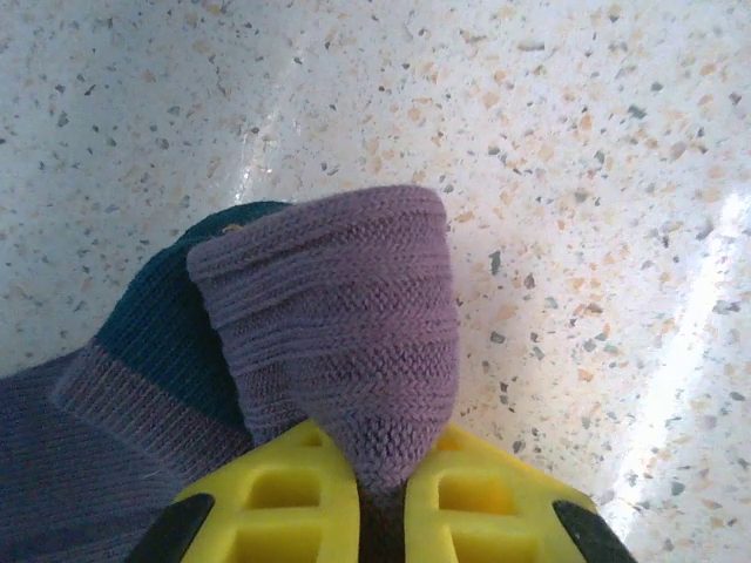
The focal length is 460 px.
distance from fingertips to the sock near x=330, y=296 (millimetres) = 38
